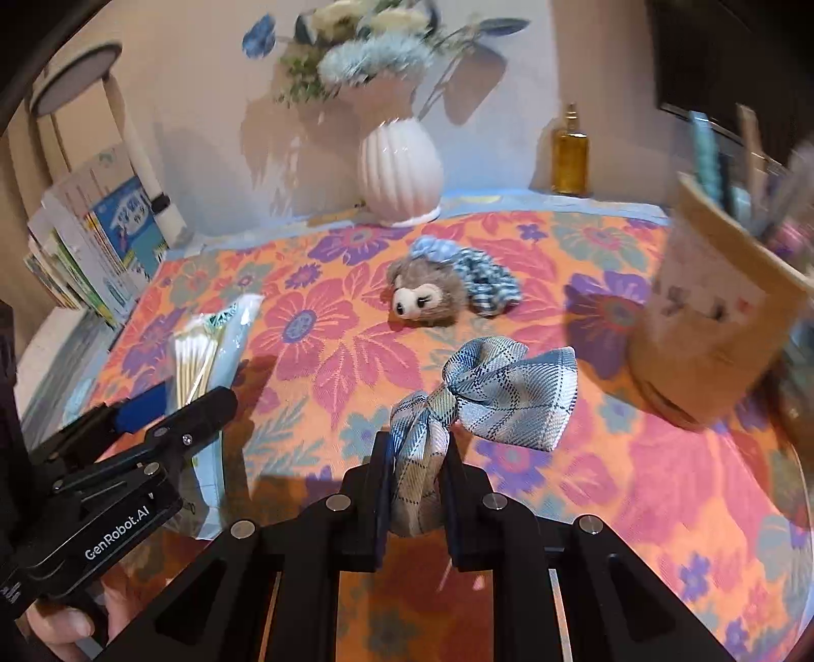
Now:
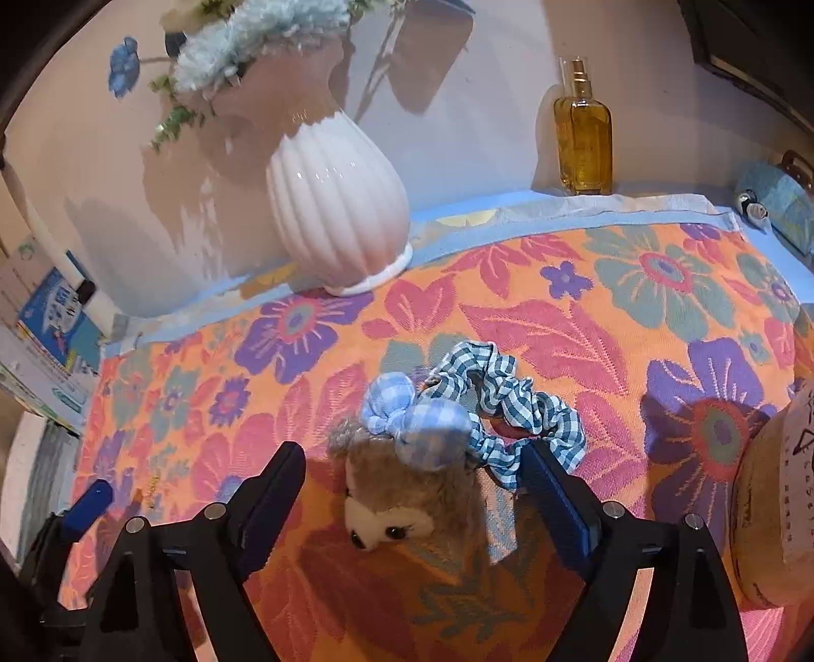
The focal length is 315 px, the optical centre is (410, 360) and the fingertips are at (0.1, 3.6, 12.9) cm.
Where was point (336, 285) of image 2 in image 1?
[390, 220]
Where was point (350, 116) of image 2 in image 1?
[418, 120]
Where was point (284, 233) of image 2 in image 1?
[367, 182]
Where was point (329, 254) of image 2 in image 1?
[394, 200]
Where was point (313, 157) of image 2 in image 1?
[395, 140]
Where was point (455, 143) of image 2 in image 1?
[479, 149]
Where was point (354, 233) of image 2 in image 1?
[411, 189]
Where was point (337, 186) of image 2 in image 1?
[407, 160]
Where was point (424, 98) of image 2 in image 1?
[464, 115]
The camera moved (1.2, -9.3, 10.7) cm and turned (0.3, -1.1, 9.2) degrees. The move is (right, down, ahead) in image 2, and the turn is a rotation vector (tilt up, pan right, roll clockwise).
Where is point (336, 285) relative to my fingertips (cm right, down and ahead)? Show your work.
Same point in image 1: (390, 220)
Lens distortion: too large to triangulate
Estimated depth ≈ 21.0 cm
Right of the camera ≈ -5.1 cm
Down from the camera ≈ -5.2 cm
Offset = (right, down, depth) - fingertips = (-5.1, -5.2, 21.0) - (0.1, 3.6, 12.9) = (-5.2, -8.8, 8.1) cm
Between the fingers? no
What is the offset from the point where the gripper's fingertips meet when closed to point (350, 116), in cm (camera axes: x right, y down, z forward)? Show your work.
Same point in image 1: (418, 120)
Lens distortion: too large to triangulate
Estimated depth ≈ 20.9 cm
Right of the camera ≈ -5.2 cm
Down from the camera ≈ -21.1 cm
Offset = (right, down, depth) - fingertips = (-5.2, -21.1, 20.9) - (0.1, 3.6, 12.9) = (-5.3, -24.7, 8.0) cm
Between the fingers? no
